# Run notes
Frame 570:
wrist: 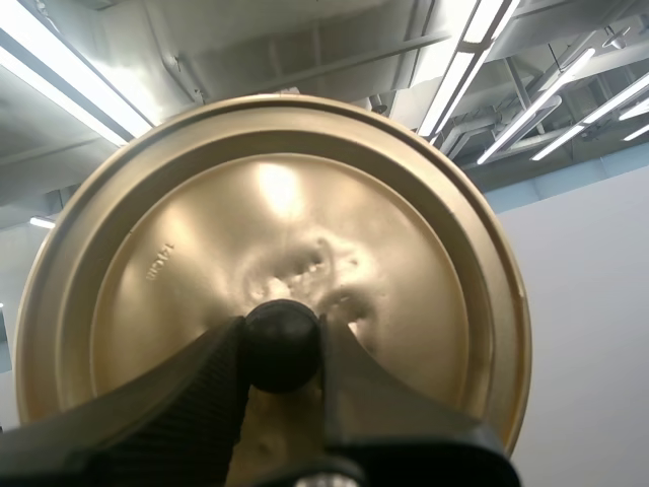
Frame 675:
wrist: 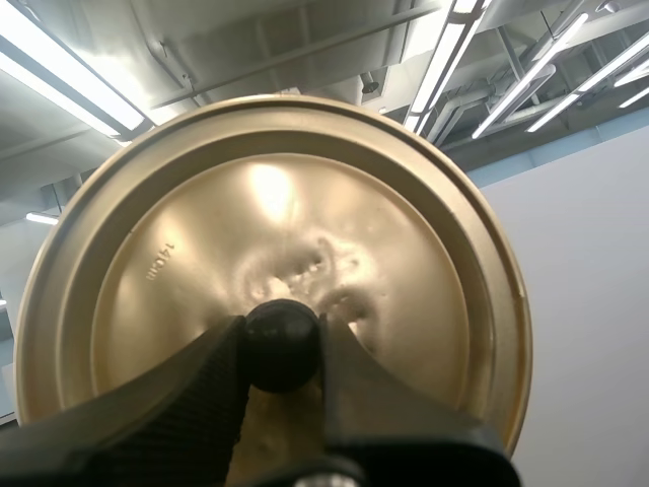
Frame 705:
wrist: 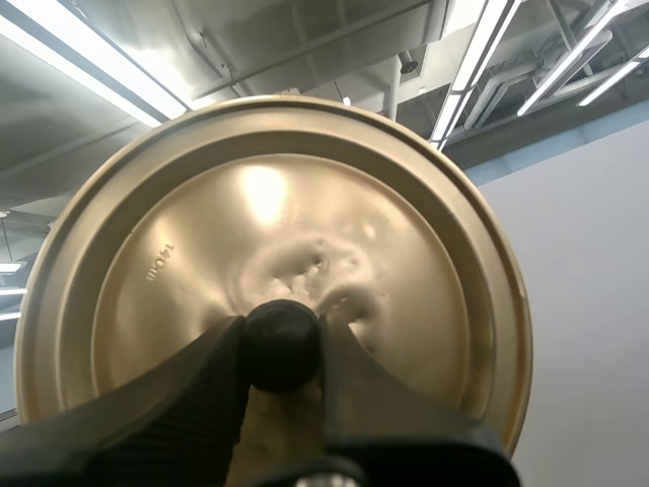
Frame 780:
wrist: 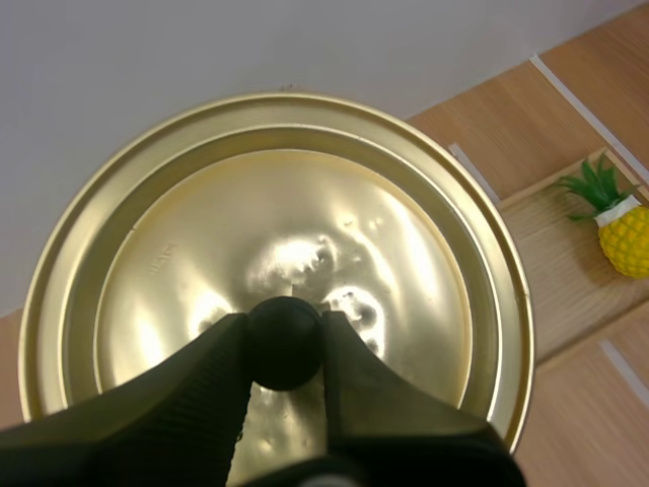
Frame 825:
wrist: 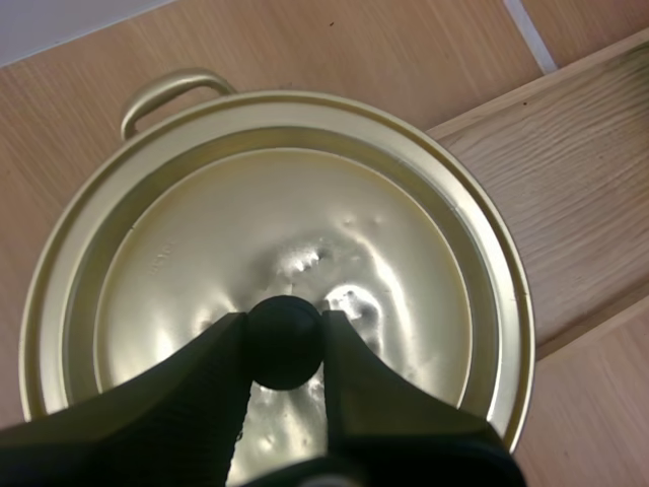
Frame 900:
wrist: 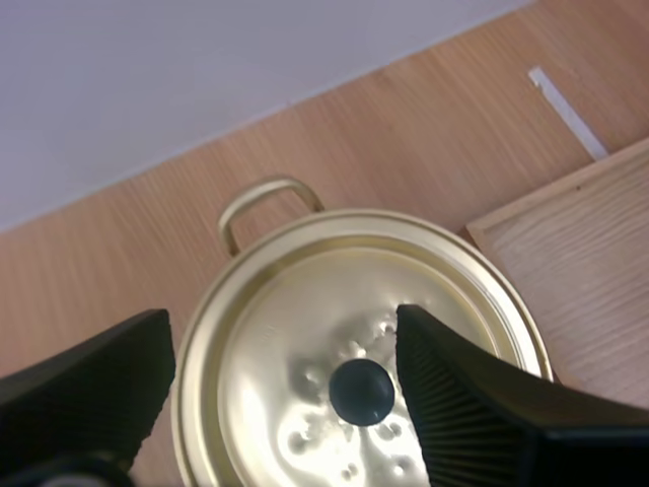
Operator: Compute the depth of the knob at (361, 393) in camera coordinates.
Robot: ~0.15 m
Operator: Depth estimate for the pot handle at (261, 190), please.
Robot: ~0.19 m
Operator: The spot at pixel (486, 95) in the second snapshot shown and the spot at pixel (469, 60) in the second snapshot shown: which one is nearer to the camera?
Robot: the spot at pixel (469, 60) in the second snapshot shown
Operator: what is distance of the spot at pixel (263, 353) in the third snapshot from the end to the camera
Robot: ~0.12 m
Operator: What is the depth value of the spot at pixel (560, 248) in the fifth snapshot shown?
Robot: ~0.26 m
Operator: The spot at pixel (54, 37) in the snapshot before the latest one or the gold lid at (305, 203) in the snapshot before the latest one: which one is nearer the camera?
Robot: the gold lid at (305, 203) in the snapshot before the latest one
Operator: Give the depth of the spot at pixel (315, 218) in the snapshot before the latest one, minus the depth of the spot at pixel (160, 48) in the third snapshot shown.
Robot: -2.00 m
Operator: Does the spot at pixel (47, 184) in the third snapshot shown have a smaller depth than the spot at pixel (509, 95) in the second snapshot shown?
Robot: yes
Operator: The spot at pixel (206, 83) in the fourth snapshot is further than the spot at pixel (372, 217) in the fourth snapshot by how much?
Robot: ~0.13 m
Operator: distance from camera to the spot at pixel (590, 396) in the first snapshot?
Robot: ~0.54 m
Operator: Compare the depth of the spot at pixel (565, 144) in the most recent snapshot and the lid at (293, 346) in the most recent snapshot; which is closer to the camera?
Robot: the lid at (293, 346) in the most recent snapshot
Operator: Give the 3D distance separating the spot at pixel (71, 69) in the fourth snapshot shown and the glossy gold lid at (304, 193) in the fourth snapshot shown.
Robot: ~0.18 m
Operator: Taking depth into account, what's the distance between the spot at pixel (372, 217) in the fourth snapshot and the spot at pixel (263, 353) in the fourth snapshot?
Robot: ~0.07 m
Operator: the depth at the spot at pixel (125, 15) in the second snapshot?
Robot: ~1.90 m
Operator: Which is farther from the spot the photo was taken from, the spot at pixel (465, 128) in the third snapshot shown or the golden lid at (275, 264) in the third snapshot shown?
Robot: the spot at pixel (465, 128) in the third snapshot shown
